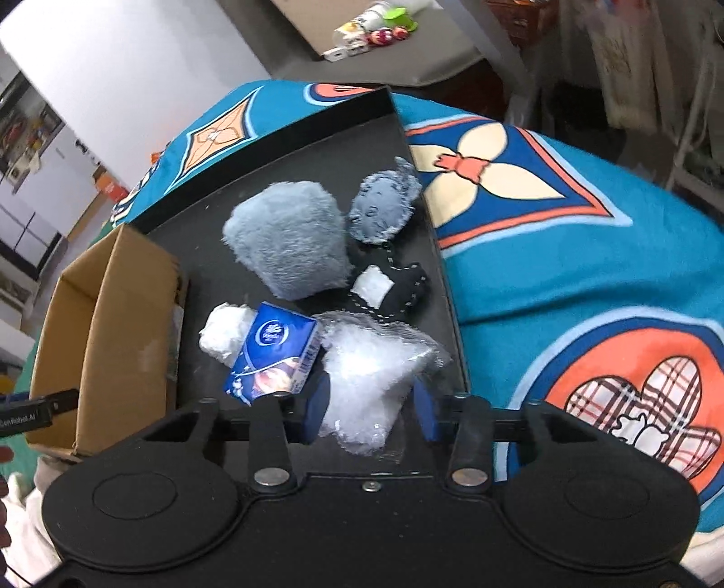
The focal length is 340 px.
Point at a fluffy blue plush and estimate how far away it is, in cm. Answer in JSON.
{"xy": [288, 233], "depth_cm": 18.3}
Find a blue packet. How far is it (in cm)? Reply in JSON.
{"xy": [280, 350], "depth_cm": 20.5}
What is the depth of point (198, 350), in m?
0.258
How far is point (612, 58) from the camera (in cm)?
30.7
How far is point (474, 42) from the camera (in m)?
0.360
